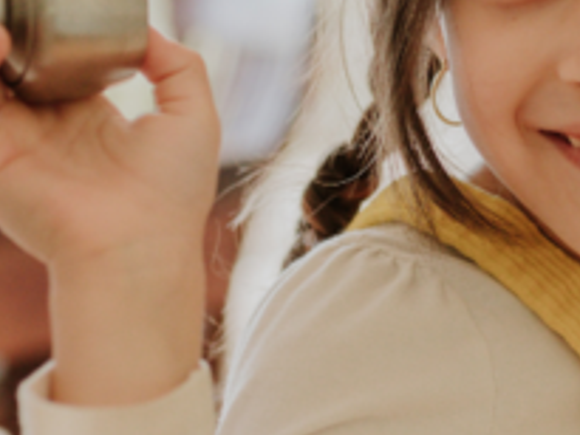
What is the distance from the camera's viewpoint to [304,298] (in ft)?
2.61

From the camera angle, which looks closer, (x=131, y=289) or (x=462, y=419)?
(x=131, y=289)

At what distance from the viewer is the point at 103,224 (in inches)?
20.7

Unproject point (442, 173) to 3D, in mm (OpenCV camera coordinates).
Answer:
(84, -24, 828)

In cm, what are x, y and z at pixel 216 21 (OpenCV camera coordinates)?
(-15, -40, 314)

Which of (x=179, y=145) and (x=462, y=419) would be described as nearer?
(x=179, y=145)

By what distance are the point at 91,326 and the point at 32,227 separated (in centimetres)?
4

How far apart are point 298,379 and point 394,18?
20 centimetres

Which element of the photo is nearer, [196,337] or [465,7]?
[196,337]

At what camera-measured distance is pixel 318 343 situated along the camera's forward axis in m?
0.76

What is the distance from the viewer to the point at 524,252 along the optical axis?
32.6 inches

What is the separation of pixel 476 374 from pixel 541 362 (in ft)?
0.14

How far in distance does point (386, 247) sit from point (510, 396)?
0.35ft

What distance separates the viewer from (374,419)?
75 centimetres

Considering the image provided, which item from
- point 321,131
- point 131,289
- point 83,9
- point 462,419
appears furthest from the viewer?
point 321,131

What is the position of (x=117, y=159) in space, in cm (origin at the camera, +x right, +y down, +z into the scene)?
(-6, -2, 55)

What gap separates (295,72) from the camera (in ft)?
9.91

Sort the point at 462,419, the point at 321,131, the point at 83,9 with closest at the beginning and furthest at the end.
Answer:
the point at 83,9
the point at 462,419
the point at 321,131

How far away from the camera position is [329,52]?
1008 millimetres

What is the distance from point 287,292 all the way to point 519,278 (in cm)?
13

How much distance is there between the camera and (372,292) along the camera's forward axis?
2.60 ft

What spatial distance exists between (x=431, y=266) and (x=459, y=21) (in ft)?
0.44

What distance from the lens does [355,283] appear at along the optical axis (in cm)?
80
